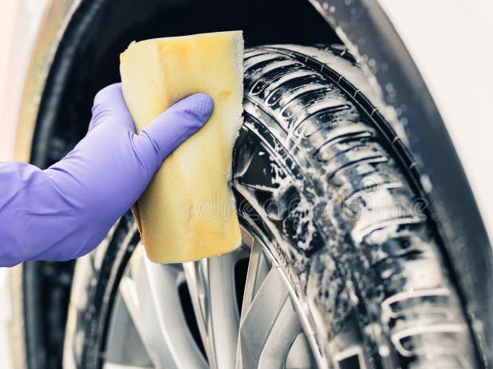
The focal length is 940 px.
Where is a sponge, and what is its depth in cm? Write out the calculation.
Position in the image: (201, 158)
Edges: (187, 36), (190, 261)
Apparent size = √((190 - 187)² + (261 - 36)²) = 225 px
Physical size ≈ 18.0 cm
Distance from the camera = focal length · physical size / apparent size = 940 · 18.0 / 225 = 75.2 cm
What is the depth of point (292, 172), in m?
0.683
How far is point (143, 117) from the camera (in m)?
0.790
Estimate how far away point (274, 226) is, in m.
0.709
